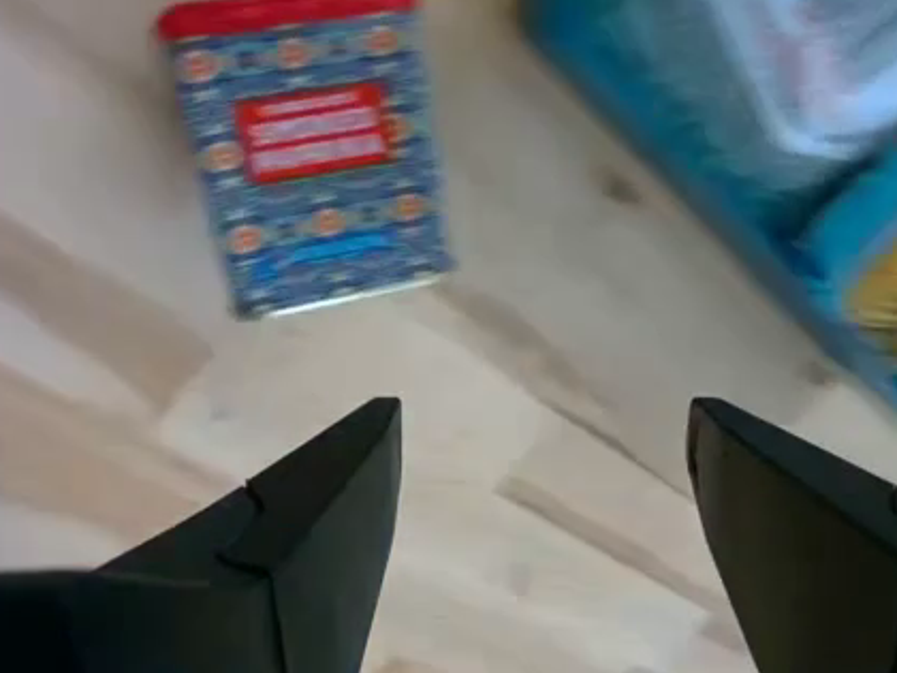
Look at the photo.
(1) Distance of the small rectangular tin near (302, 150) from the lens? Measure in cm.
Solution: 18.0 cm from the camera.
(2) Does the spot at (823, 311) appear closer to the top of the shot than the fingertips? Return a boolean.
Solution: True.
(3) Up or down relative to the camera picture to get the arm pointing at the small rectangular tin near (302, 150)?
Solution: Shift up, then it points at the small rectangular tin near (302, 150).
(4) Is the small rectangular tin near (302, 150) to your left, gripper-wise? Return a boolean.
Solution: True
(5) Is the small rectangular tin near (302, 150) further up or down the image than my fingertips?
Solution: The small rectangular tin near (302, 150) is further up in the image.
